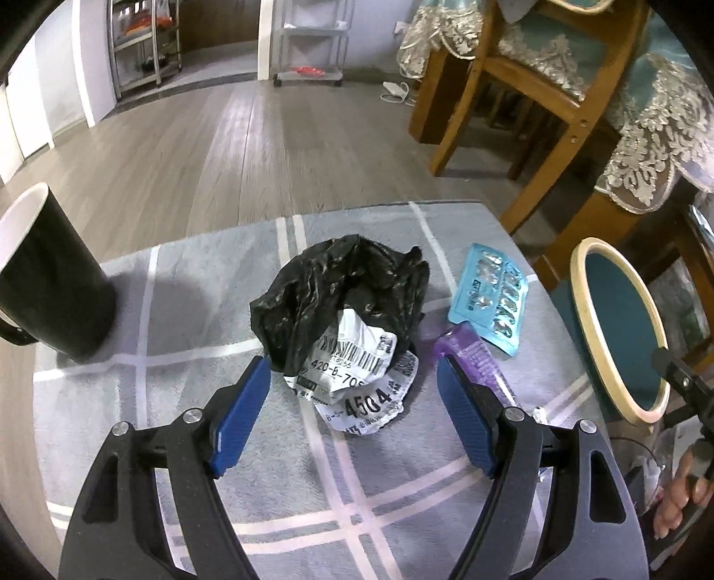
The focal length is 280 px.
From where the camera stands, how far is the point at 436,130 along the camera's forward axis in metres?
0.797

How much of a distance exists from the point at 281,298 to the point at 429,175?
2.374ft

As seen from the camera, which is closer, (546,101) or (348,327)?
(348,327)

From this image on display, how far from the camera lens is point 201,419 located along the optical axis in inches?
2.67

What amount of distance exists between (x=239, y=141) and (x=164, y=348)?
77.8cm

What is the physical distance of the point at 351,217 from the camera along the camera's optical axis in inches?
9.45

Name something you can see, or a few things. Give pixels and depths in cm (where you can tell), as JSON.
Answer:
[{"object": "blue blister pack", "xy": [491, 299], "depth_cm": 20.5}, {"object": "bin", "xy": [620, 330]}, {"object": "black cup", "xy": [49, 277]}, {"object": "purple wrapper", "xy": [473, 357], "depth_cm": 15.5}, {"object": "lace-covered table", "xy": [662, 141]}, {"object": "grey checked cloth", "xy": [179, 402], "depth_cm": 13.8}]

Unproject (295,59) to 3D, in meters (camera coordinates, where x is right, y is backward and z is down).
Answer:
(-0.309, -1.031, -1.226)

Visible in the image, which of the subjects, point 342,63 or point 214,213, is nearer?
point 214,213

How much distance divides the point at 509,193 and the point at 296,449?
0.942 m

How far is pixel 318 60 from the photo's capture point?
1.058 m

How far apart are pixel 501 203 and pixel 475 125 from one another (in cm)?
68.7

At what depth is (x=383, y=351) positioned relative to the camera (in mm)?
136

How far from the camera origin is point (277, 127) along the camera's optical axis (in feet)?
2.532

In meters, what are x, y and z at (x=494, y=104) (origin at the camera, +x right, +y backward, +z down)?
(0.739, -1.050, -0.987)

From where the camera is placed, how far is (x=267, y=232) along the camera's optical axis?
8.56 inches

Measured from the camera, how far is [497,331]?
7.55 inches

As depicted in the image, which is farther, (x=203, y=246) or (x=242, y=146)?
(x=242, y=146)
